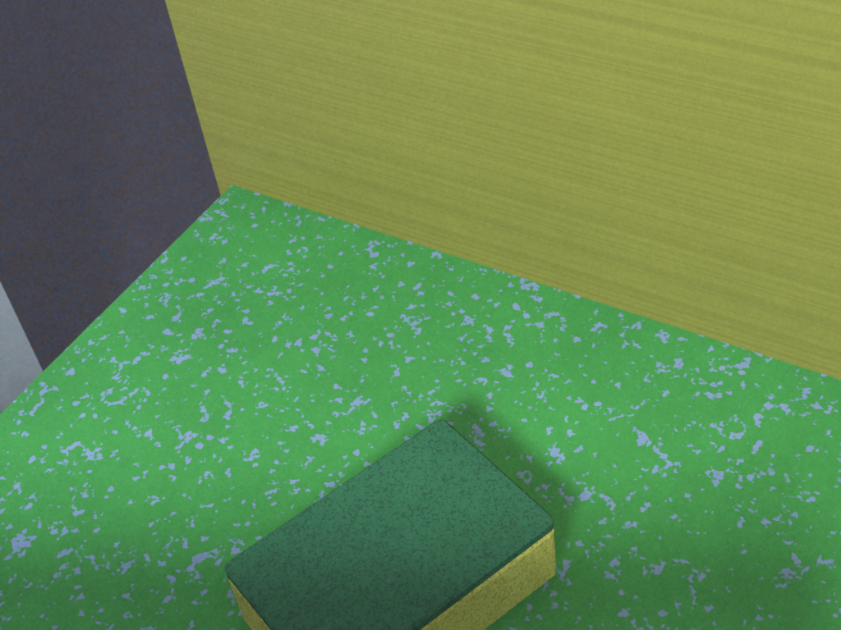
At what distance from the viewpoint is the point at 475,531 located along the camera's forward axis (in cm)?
50.2

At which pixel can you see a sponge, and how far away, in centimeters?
(402, 547), 50.0 centimeters

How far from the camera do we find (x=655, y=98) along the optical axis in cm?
53.4

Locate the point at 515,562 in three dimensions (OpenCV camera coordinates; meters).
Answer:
(0.038, 0.098, 0.499)

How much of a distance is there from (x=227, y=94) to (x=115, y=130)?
137.2 centimetres

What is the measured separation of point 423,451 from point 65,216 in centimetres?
143.4

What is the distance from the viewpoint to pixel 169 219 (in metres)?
1.82

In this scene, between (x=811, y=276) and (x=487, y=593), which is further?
(x=811, y=276)

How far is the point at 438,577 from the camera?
48.9cm

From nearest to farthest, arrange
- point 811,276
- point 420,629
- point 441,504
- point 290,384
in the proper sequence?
point 420,629 < point 441,504 < point 811,276 < point 290,384

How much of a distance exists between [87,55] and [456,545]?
1844 millimetres

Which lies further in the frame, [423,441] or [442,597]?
[423,441]

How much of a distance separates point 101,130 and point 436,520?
1.62 m

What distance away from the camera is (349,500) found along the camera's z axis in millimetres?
519

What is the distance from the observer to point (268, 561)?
0.50 meters

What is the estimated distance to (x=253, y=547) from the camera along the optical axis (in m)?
0.51

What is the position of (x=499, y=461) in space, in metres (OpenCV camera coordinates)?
(0.036, 0.067, 0.575)

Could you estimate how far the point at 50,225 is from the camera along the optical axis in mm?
1841
